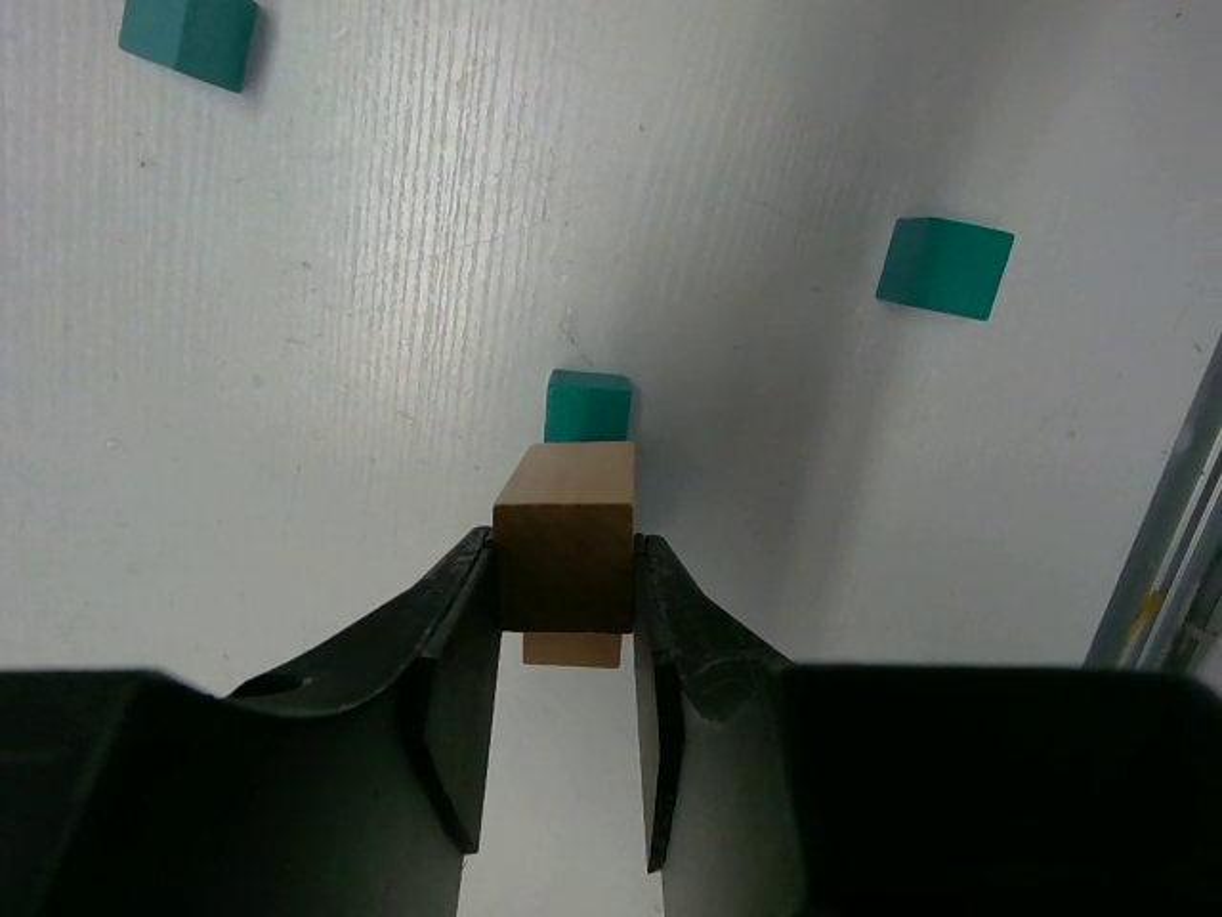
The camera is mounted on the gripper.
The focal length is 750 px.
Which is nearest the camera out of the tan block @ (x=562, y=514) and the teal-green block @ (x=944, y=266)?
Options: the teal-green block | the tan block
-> the tan block
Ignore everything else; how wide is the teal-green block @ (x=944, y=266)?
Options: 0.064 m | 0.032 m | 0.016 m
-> 0.032 m
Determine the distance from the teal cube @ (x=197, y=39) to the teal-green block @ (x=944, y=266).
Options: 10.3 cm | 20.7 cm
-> 20.7 cm
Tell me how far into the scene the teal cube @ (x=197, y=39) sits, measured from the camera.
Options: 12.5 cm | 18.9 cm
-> 18.9 cm
